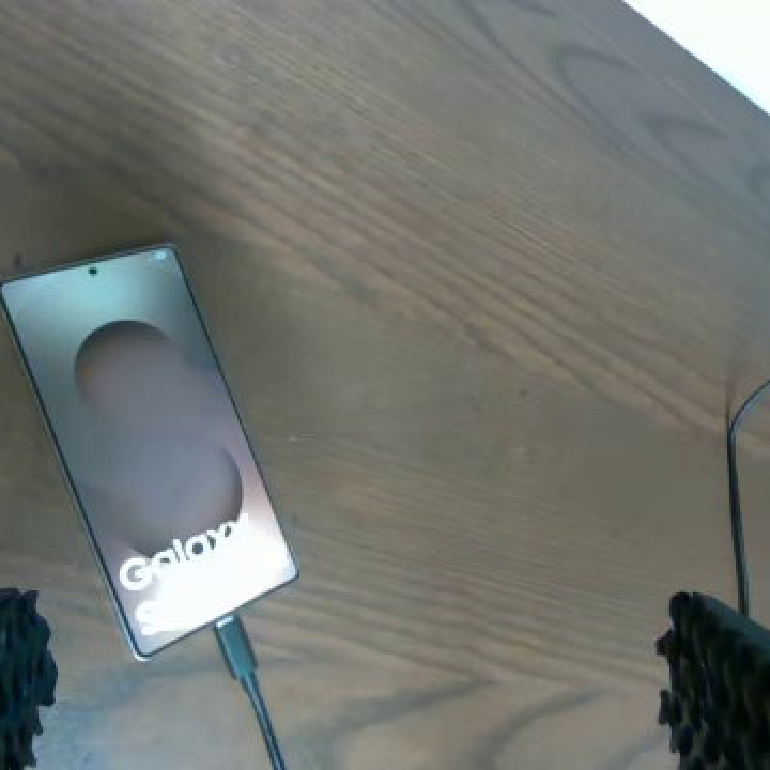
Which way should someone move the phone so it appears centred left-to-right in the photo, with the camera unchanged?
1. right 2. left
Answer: 1
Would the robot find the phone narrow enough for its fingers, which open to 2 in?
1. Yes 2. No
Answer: 2
